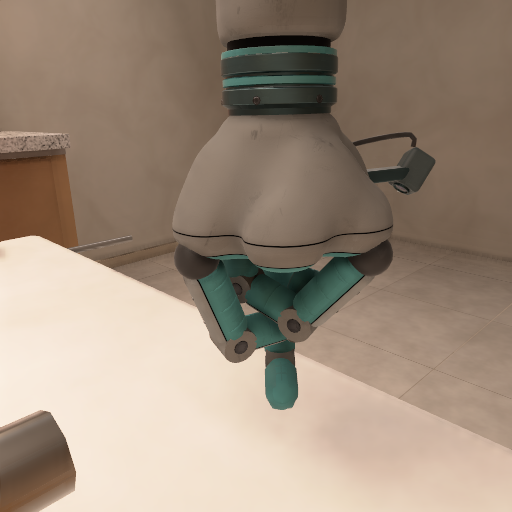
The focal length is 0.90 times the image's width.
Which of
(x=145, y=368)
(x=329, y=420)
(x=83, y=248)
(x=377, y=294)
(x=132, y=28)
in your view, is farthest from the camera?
(x=132, y=28)

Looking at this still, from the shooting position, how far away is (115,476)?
1.040 ft

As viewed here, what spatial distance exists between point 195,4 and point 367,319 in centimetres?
244.8

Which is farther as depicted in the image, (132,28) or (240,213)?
(132,28)

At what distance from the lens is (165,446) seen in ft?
1.129

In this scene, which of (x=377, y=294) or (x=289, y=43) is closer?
(x=289, y=43)

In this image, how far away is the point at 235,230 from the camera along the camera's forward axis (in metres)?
0.220

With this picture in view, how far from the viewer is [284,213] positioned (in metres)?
0.202

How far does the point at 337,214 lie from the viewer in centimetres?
21.1

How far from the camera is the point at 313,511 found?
0.938 ft

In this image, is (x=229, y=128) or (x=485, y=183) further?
(x=485, y=183)

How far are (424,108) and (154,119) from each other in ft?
6.141

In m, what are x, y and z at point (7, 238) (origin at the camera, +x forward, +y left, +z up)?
(1.993, 1.066, 0.075)

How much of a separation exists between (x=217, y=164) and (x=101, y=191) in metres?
2.977

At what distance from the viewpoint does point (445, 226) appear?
131.00 inches

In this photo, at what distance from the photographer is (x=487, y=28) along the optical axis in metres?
2.851

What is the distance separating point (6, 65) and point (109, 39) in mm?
643

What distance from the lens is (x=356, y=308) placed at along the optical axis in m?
2.423

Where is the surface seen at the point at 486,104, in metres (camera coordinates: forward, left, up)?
(2.952, -1.465, 0.963)

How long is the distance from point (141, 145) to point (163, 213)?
50.7 cm

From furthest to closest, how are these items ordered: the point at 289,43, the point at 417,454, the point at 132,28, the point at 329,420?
the point at 132,28 → the point at 329,420 → the point at 417,454 → the point at 289,43

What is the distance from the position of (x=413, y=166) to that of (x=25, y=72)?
2811mm

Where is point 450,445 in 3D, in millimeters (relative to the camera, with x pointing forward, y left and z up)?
(338, -142, -138)
